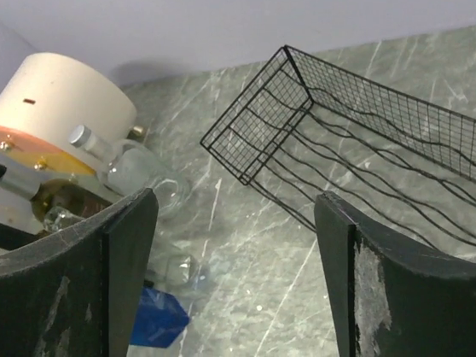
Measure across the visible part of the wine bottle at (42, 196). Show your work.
Physical size ~ 5.8 cm
Edges: (37, 218), (46, 181)
Apparent size = sqrt((46 - 37)**2 + (218 - 181)**2) = 38 px
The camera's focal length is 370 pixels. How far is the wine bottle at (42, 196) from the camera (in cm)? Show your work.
Depth = focal length * physical size / apparent size = 370 * 5.8 / 38 = 56.5 cm
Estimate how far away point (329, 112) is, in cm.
64.6
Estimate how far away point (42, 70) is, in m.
0.659
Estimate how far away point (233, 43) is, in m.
0.766
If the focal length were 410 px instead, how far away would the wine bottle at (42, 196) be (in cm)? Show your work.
Depth = focal length * physical size / apparent size = 410 * 5.8 / 38 = 62.6 cm
